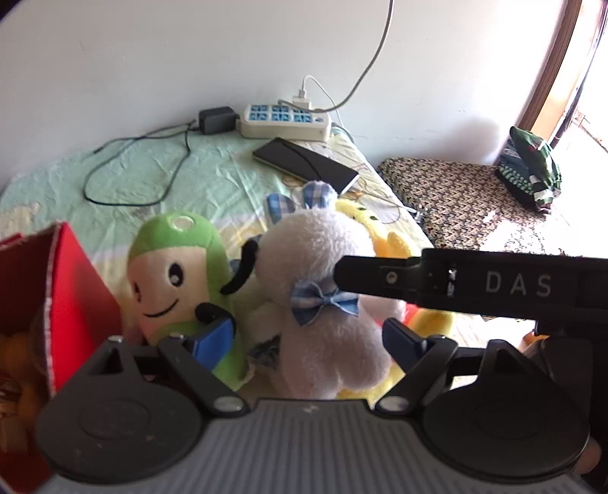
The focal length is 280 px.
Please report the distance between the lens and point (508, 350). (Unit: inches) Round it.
~3 inches

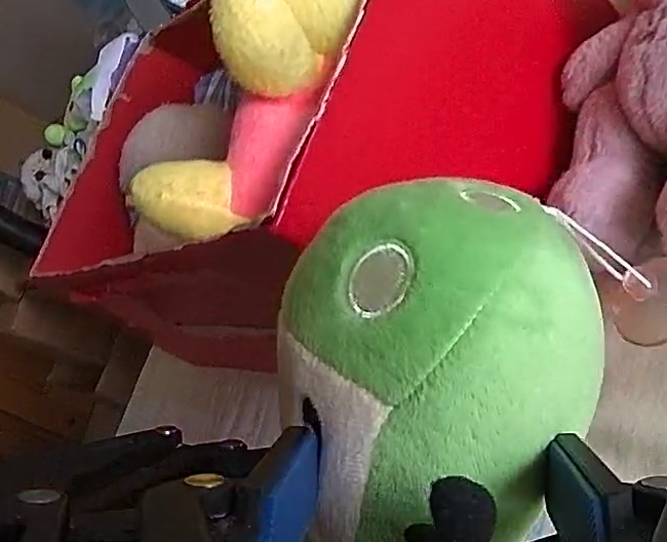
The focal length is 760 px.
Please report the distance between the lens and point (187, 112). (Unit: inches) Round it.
~17 inches

